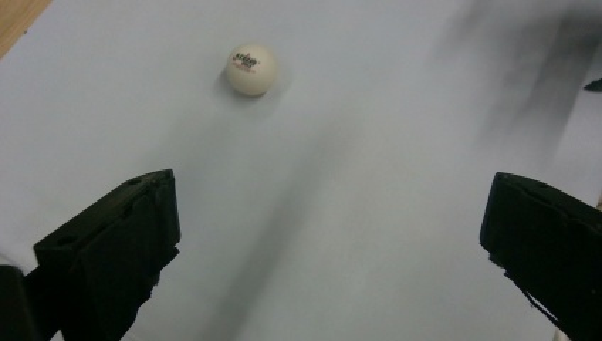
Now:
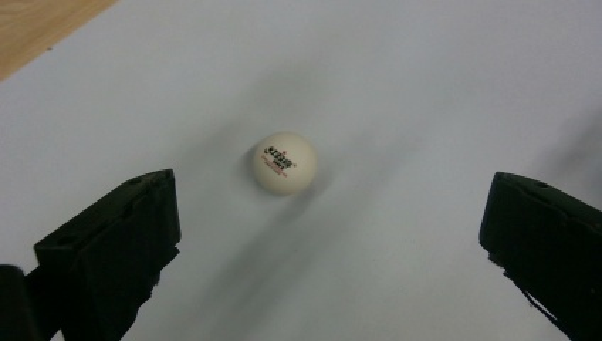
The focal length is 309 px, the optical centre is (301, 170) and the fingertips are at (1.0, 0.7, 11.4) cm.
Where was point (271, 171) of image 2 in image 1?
[242, 71]
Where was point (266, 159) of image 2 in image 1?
[236, 64]
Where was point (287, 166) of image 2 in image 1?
[253, 64]
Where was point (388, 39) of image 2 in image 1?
out of view
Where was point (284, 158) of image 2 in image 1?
[249, 58]
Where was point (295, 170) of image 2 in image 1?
[260, 66]
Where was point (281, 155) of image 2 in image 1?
[247, 57]
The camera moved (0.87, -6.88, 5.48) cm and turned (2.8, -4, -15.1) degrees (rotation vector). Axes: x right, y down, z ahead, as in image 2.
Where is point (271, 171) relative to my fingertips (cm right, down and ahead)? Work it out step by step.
In image 1: (242, 71)
Lens distortion: small
Without the rotation = (242, 71) rotated by (-2.8, 4, 15.1) degrees = (290, 79)
Parallax in y = 79 - 171 = -92 px
Pixels from centre = 79 - 170 = -91 px
Depth = (focal length * move down - pixels from centre * move ahead) / parallax = (309 * (-6.88) - (-91) * 5.48) / (-92) = (-2125.92 - (-498.68)) / (-92) = -1627.24 / (-92) = 17.7 cm
Right of the camera = (x - centre x) * depth / focal length = (271 - 301) * 17.7 / 309 = -1.7 cm
Down from the camera = (y - centre y) * depth / focal length = (171 - 170) * 17.7 / 309 = 0.1 cm
From the fingertips = (right, down, depth) - fingertips = (-1.7, 0.1, 17.7) - (1.0, 0.7, 11.4) = (-2.7, -0.6, 6.3) cm
Between the fingers? no
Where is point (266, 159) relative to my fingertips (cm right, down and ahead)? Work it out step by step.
In image 1: (236, 64)
Lens distortion: small
Without the rotation = (236, 64) rotated by (-2.8, 4, 15.1) degrees = (286, 71)
Parallax in y = 71 - 159 = -88 px
Pixels from centre = 71 - 170 = -99 px
Depth = (focal length * move down - pixels from centre * move ahead) / parallax = (309 * (-6.88) - (-99) * 5.48) / (-88) = (-2125.92 - (-542.52)) / (-88) = -1583.4 / (-88) = 18.0 cm
Right of the camera = (x - centre x) * depth / focal length = (266 - 301) * 18.0 / 309 = -2.0 cm
Down from the camera = (y - centre y) * depth / focal length = (159 - 170) * 18.0 / 309 = -0.6 cm
From the fingertips = (right, down, depth) - fingertips = (-2.0, -0.6, 18.0) - (1.0, 0.7, 11.4) = (-3.0, -1.3, 6.6) cm
Between the fingers? no
